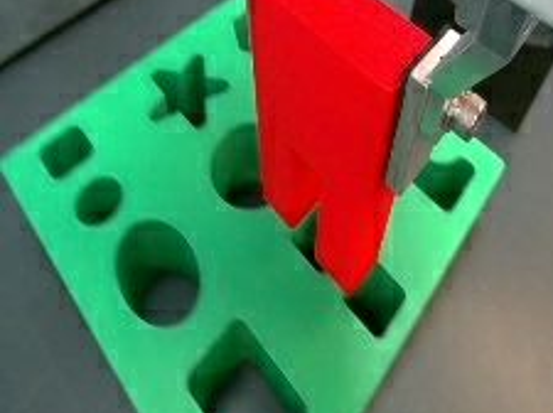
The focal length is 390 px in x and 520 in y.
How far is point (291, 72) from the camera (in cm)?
13.9
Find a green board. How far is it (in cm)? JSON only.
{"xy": [151, 180], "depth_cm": 23.3}
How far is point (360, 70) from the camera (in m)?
0.113
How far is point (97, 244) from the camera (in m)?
0.211
